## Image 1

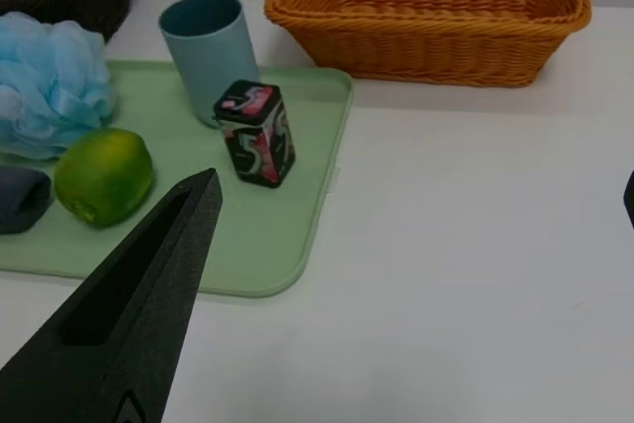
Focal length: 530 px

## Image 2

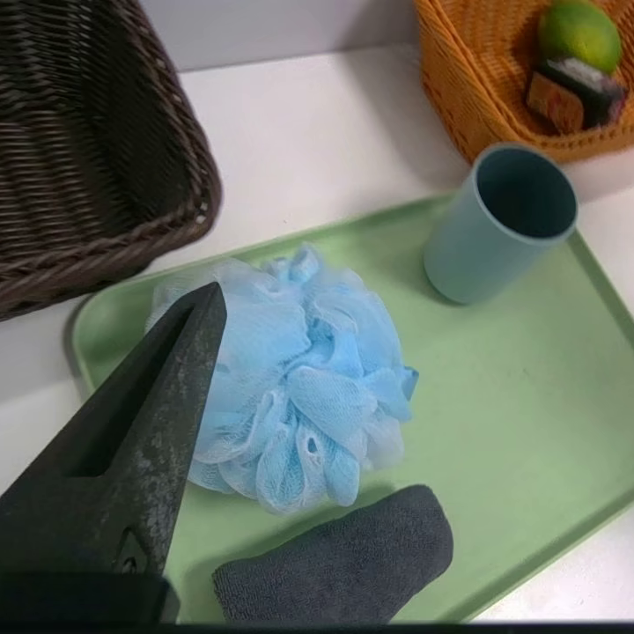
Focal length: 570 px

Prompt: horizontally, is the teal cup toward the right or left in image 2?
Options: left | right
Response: right

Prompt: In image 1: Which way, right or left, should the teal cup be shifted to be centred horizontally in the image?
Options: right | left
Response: right

